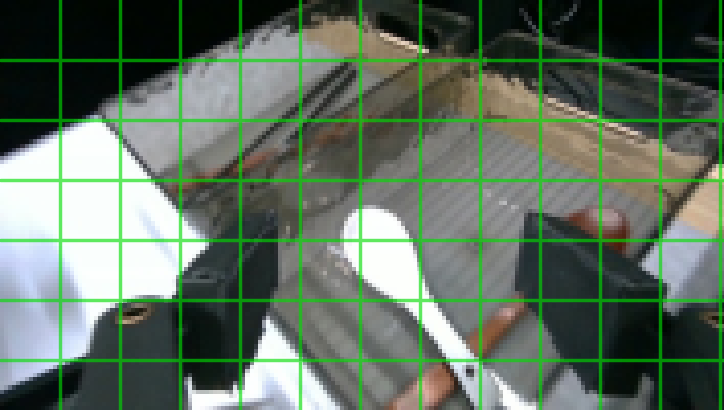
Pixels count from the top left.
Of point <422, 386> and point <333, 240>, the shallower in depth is point <422, 386>.
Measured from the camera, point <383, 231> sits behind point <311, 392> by 3.8cm.
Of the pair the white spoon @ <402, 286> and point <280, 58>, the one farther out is point <280, 58>.
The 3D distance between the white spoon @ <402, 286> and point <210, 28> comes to 58.3cm.
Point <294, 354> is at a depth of 21.8cm.
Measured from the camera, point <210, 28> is 61.0cm away.
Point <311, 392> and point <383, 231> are 10.3cm apart.
